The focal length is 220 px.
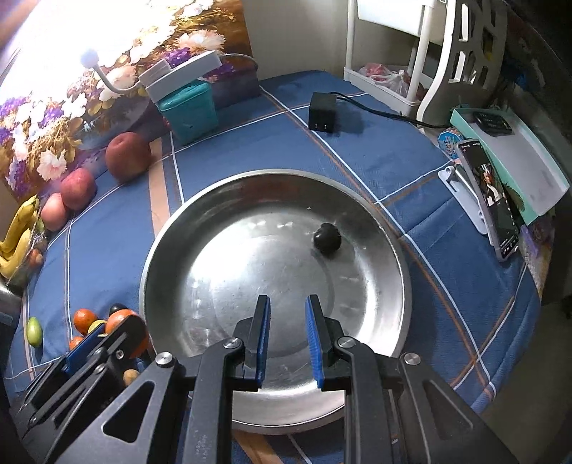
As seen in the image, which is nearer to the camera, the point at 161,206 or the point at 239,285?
the point at 239,285

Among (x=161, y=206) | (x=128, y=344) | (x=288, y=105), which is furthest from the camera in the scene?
(x=288, y=105)

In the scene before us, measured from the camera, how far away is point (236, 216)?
0.228 meters

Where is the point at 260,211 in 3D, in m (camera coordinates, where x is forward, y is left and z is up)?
(0.229, 0.025, 0.036)

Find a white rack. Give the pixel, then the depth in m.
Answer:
[393, 82], 0.351 m

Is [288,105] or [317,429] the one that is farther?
[288,105]

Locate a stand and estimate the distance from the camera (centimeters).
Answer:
(467, 201), 22.4 centimeters

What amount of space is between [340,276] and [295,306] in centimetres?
5.0

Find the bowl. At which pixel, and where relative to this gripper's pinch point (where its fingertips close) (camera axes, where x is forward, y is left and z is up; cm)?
[144, 282], offset (4.1, 13.0, 0.2)

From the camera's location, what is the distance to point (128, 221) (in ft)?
0.788

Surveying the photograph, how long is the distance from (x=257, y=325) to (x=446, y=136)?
0.407m

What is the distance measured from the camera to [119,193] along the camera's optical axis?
0.875ft

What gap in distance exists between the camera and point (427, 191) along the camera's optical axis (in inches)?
9.34

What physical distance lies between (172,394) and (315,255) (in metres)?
0.174

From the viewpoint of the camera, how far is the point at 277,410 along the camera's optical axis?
13.5 cm

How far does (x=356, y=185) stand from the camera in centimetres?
24.3

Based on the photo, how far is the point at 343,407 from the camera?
121 mm

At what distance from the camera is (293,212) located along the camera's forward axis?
0.227m

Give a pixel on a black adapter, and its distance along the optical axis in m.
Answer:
[323, 112], 0.261 m

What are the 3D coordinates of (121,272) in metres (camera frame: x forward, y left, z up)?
(0.209, 0.197, -0.032)

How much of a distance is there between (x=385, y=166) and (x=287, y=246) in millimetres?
172
